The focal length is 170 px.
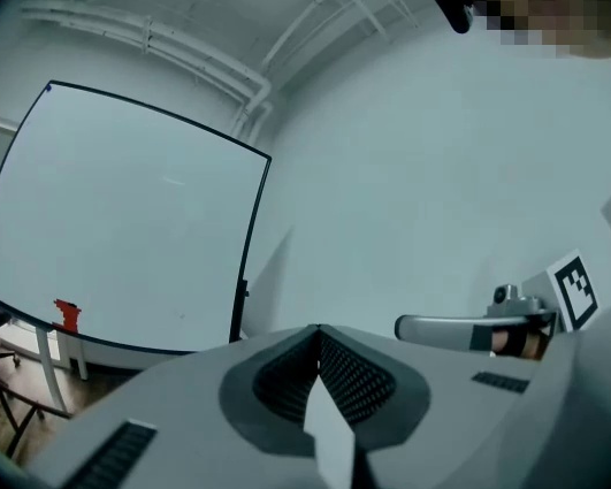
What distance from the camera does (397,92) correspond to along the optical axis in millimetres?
701

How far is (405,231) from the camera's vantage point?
1.952 feet

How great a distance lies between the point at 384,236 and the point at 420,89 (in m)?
0.822

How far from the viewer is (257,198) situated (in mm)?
718

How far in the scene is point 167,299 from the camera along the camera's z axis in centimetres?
53.6

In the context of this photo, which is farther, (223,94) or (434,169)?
(223,94)

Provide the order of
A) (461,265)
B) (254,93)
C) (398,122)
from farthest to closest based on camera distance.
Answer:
(254,93) > (398,122) > (461,265)

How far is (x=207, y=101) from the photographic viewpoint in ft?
4.215

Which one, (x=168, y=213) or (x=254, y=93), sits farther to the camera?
(x=254, y=93)

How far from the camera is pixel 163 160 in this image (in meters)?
0.496

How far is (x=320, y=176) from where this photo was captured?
1029mm

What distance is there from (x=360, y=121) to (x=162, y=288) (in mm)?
1280

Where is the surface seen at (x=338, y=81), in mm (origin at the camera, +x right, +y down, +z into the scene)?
(272, -1421, 1140)

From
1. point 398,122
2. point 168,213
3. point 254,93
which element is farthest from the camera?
point 254,93

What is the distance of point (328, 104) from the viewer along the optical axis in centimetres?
116.0

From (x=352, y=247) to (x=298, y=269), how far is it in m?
0.363

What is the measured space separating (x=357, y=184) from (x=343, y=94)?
88.1 cm

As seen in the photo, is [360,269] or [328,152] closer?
[360,269]

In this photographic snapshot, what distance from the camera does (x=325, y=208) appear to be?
939mm

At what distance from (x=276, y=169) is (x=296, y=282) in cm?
106.0

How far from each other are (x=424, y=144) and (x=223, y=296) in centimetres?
104.6

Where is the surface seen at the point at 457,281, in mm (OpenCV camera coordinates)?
(477, 122, 433)

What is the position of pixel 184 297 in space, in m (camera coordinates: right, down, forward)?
(-0.453, 0.201, 0.573)
